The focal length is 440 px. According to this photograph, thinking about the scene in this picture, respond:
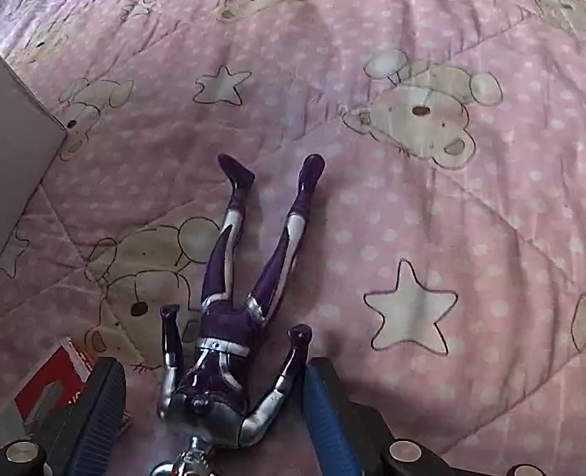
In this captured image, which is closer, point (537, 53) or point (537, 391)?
point (537, 391)

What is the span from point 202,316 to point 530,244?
0.11 metres

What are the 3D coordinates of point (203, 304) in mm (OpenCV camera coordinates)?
(-27, 20, 131)

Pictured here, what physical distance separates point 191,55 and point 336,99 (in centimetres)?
8.7

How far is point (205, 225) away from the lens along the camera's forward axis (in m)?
0.15

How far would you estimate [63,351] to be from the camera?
127 millimetres

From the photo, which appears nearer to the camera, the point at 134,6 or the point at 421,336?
the point at 421,336

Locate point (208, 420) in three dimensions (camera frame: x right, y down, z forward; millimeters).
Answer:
(-21, 49, 109)

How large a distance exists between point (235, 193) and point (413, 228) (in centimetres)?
6.3

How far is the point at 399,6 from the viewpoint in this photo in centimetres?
19.3

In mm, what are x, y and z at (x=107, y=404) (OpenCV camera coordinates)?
(-43, 40, 92)

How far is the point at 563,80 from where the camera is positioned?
0.501 ft

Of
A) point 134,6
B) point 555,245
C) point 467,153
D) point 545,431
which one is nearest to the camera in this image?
point 545,431

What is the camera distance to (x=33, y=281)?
16.1cm

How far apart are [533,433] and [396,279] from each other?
6.3cm

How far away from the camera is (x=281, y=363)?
12.6 centimetres

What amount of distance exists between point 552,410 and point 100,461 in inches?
4.70

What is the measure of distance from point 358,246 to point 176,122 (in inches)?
3.95

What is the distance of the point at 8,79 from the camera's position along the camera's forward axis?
0.523ft

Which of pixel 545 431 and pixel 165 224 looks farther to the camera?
pixel 165 224

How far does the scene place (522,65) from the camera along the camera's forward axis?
0.527 feet

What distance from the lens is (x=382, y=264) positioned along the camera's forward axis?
0.13 metres

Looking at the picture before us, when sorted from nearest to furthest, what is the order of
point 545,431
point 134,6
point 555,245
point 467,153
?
1. point 545,431
2. point 555,245
3. point 467,153
4. point 134,6
